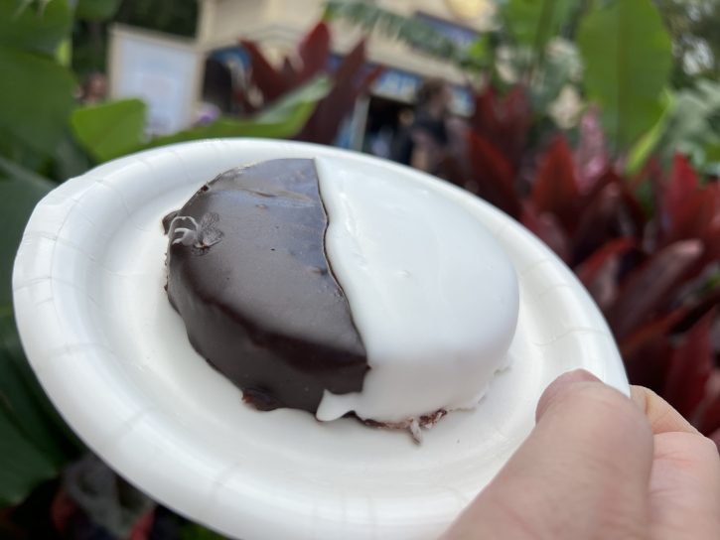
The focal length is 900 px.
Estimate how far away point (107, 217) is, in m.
0.242
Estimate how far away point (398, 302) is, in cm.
22.4
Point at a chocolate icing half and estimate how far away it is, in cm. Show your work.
Pixel: (264, 286)
Endpoints: (224, 173), (312, 411)
Span in the image = √((312 − 224)² + (411 − 173)²) = 254 px
Physical span ≈ 6.4 cm
Depth = focal length × physical span ÷ span in the image = 900 × 6.4 ÷ 254 = 22.7 cm
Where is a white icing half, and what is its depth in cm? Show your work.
Pixel: (415, 293)
Endpoints: (375, 170), (451, 408)
Span in the image = √((451 − 375)² + (408 − 170)²) = 250 px
Physical span ≈ 6.4 cm
Depth = focal length × physical span ÷ span in the image = 900 × 6.4 ÷ 250 = 23.0 cm
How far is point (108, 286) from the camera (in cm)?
23.4
